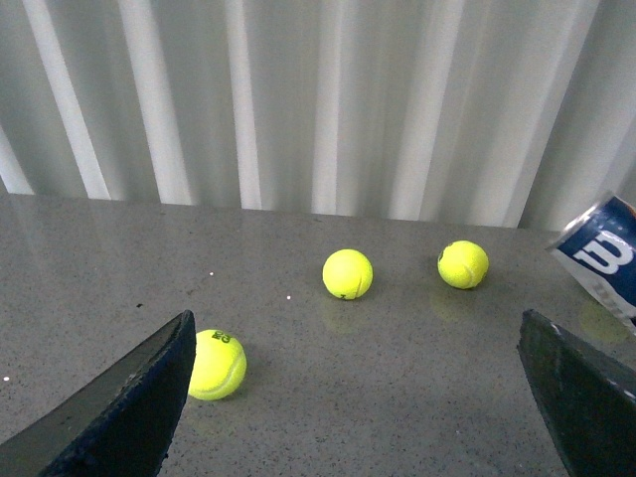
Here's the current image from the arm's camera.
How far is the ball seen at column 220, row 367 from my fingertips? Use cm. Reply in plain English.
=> I'd put it at 30 centimetres.
